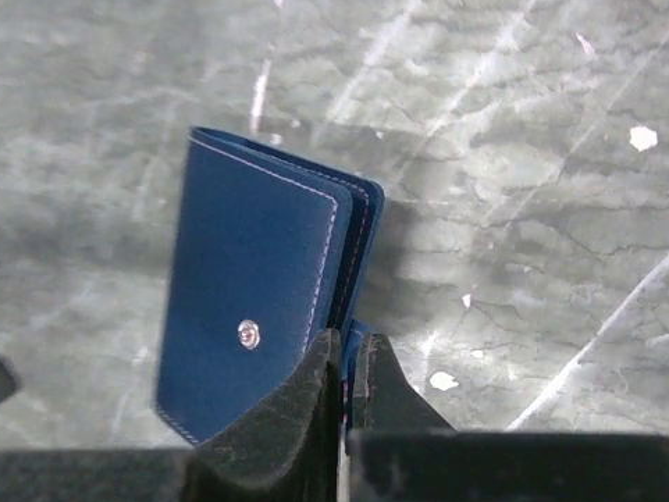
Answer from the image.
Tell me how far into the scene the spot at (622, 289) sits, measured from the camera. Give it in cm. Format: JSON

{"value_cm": 16.8}

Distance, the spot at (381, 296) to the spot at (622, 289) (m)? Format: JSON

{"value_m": 0.074}

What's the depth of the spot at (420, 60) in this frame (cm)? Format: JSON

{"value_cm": 18.0}

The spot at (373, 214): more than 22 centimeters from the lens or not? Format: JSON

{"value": false}

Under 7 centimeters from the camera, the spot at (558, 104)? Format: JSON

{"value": false}

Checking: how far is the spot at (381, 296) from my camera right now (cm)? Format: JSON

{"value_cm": 19.8}

